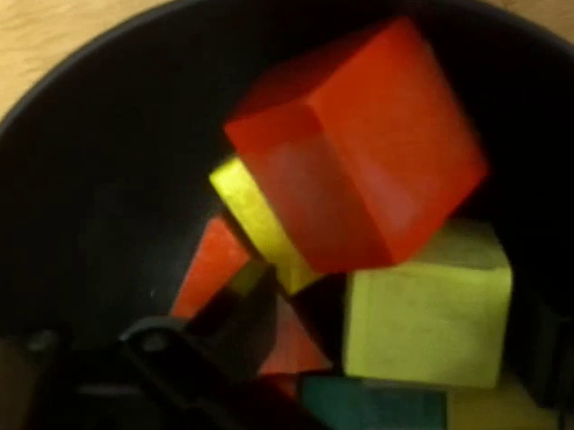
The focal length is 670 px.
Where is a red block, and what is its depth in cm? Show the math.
Pixel: (366, 145)
Edges: (310, 56), (413, 255)
Apparent span = √((413 − 310)² + (255 − 56)²) = 224 px
True span ≈ 4.5 cm
Distance = focal length × true span / apparent span = 670 × 4.5 / 224 = 13.5 cm
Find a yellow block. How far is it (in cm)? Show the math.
Pixel: (430, 322)
Edges: (346, 295), (508, 308)
Apparent span = √((508 − 346)² + (308 − 295)²) = 163 px
True span ≈ 3.5 cm
Distance = focal length × true span / apparent span = 670 × 3.5 / 163 = 14.4 cm
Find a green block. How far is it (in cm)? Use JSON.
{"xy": [374, 406], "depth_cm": 15.8}
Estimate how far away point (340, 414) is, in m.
0.161
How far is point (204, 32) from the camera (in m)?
0.132
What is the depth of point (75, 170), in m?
0.162
